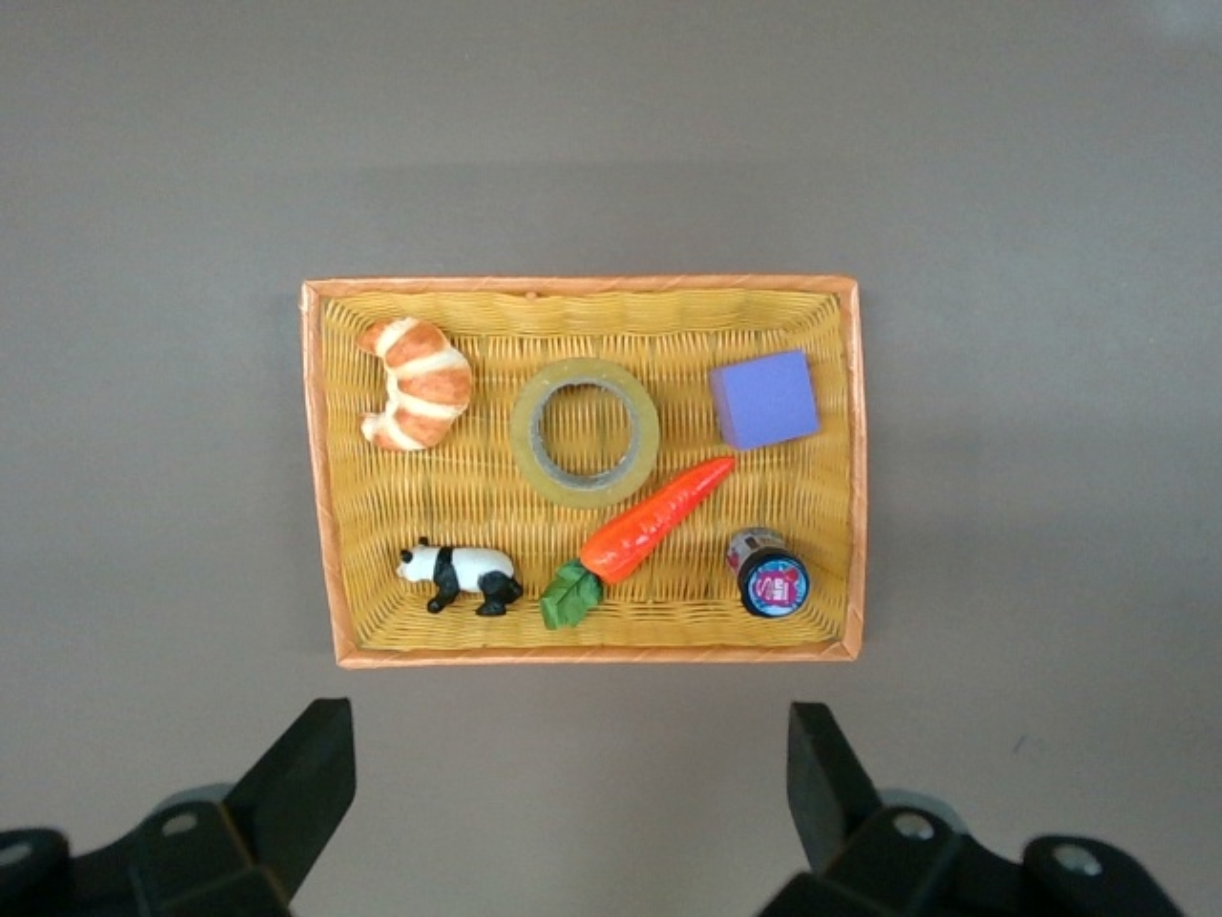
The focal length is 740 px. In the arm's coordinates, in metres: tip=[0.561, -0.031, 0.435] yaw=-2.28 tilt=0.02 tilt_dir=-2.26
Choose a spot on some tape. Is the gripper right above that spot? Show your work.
Tape: at (592, 491)
Going straight down, the gripper lands at: (595, 503)
Error right in the image ≈ -0.001 m
Error up in the image ≈ 0.009 m
Image right, in the arm's axes = (cos(yaw), sin(yaw)) = (cos(-2.28), sin(-2.28)) = (-0.651, -0.759)
Image up, in the arm's axes = (-sin(yaw), cos(yaw)) = (0.759, -0.651)
Move = error right · image right + error up · image up = -0.001 · (-0.651, -0.759) + 0.009 · (0.759, -0.651) = (0.007, -0.005) m
Target = tip + move = (0.561, -0.031) + (0.007, -0.005) = (0.568, -0.036) m
Distance to move = √(0.007² + (-0.005)²) = 0.009 m
Lined up (within 0.02 m)? 0.009 < 0.02, so yes
